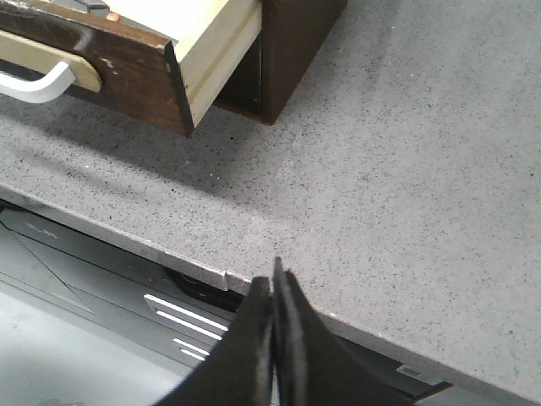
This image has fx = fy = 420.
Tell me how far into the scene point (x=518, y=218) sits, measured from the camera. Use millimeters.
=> about 390mm
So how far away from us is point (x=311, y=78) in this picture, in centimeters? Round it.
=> about 49cm
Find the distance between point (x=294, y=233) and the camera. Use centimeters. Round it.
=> about 38cm
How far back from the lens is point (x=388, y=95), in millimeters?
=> about 480mm
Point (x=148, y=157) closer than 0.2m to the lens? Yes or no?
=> no
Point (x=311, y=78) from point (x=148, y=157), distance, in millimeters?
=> about 211mm
